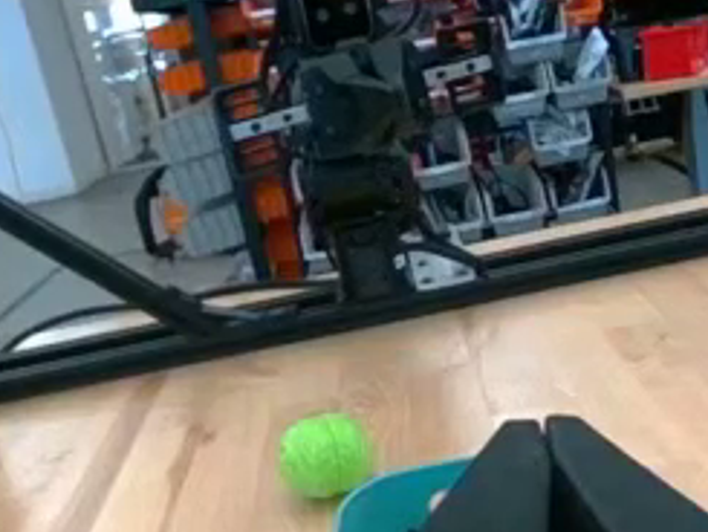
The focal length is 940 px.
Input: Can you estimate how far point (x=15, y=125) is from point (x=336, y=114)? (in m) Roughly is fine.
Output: 5.2 metres.
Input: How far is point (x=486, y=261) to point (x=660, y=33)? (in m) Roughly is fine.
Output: 1.8 metres.
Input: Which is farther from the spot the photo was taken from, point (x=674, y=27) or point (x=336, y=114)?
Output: Point (x=674, y=27).
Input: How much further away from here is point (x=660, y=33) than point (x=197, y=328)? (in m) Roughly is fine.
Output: 1.6 metres.
